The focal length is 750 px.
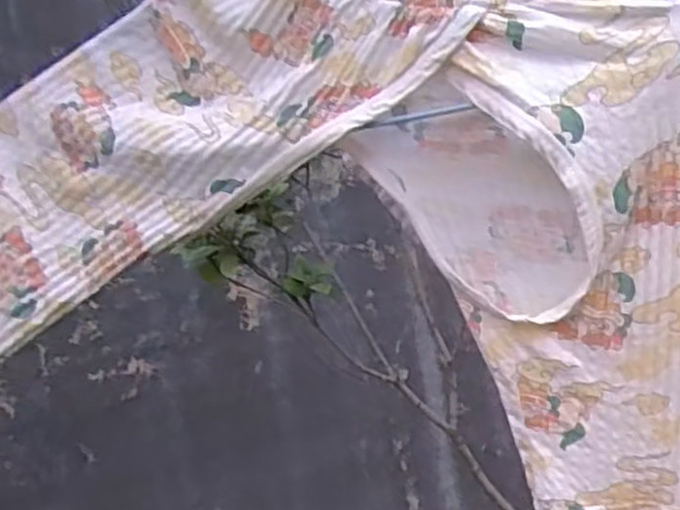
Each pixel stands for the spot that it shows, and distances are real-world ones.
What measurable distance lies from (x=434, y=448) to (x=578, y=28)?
2328 millimetres

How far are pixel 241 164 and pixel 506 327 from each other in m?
0.181

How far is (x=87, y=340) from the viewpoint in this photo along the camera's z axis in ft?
8.333

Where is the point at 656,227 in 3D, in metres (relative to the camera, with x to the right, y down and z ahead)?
(0.168, -0.015, 0.379)

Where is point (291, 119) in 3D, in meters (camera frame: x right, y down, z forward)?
(-0.026, -0.076, 0.424)

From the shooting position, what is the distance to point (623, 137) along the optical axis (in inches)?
14.10

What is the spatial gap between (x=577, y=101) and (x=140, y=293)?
2.142m

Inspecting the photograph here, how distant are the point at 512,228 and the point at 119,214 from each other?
238mm

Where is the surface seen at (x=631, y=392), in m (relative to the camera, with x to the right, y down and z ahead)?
(0.166, 0.079, 0.408)

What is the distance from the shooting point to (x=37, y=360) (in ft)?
8.580

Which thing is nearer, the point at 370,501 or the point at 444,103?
the point at 444,103

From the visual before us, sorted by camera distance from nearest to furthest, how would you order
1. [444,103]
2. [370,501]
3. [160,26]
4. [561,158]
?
[561,158]
[444,103]
[160,26]
[370,501]

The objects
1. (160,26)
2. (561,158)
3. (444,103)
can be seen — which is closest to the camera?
(561,158)

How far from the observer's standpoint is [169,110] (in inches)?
18.42

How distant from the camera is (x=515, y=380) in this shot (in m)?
0.439

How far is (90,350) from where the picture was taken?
255.3 centimetres

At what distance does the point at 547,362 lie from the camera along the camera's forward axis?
16.81 inches

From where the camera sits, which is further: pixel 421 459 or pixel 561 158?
pixel 421 459

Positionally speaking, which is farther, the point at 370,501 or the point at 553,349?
the point at 370,501

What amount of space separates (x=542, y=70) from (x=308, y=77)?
0.428 feet

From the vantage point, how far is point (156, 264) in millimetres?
2307

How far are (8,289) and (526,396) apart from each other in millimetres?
329

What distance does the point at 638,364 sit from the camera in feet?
1.316
